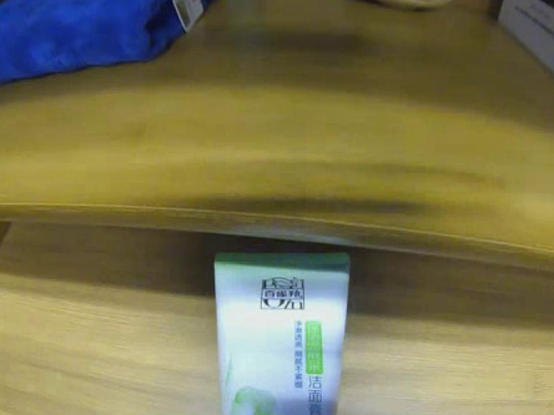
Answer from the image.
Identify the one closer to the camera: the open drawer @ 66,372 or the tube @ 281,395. tube
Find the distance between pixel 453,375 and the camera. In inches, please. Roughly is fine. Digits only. 9
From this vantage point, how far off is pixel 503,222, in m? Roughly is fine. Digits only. 0.14
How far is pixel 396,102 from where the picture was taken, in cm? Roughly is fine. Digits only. 19
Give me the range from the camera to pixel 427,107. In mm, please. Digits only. 193
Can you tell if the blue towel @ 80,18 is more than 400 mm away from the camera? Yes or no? No
